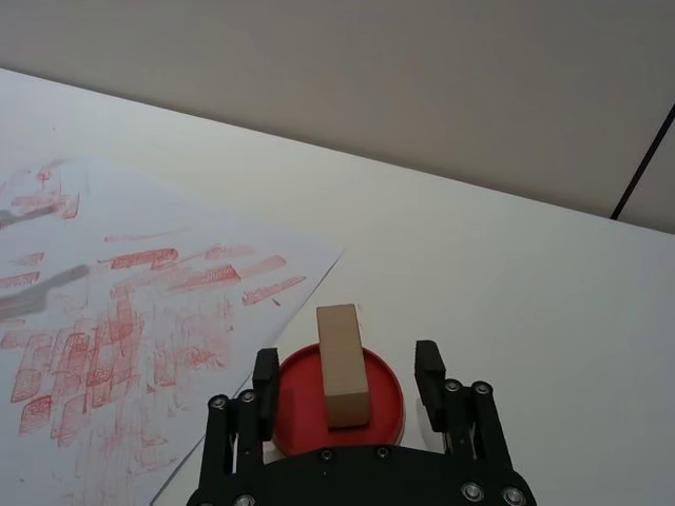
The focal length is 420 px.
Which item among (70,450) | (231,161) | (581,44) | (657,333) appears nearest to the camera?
(70,450)

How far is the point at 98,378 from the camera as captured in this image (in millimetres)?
204

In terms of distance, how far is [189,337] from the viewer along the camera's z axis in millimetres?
224

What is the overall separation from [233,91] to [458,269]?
27.9 cm

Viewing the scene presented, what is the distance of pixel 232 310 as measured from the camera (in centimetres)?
24.0

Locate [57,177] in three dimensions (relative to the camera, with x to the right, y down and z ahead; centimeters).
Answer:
(-23.1, -6.2, 33.6)

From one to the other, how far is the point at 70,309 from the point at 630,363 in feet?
1.03

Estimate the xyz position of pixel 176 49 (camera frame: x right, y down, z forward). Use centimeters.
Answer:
(-15.9, -19.9, 40.0)

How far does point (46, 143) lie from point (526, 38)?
413 mm

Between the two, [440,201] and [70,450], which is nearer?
[70,450]

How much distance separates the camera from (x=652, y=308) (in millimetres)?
250

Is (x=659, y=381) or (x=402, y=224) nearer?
(x=659, y=381)

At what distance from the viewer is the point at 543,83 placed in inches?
11.88

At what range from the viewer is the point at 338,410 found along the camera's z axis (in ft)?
0.57

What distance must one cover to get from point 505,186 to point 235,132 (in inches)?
10.06

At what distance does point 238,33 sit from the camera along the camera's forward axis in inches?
14.42

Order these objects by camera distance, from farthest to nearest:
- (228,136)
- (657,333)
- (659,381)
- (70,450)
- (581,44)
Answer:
(228,136)
(581,44)
(657,333)
(659,381)
(70,450)

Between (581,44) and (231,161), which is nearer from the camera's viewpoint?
(581,44)

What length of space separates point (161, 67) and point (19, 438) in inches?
14.27

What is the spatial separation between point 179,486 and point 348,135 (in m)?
0.30

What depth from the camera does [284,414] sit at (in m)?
0.18

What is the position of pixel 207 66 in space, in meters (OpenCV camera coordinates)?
(-0.128, -0.180, 0.397)

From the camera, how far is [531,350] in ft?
0.74
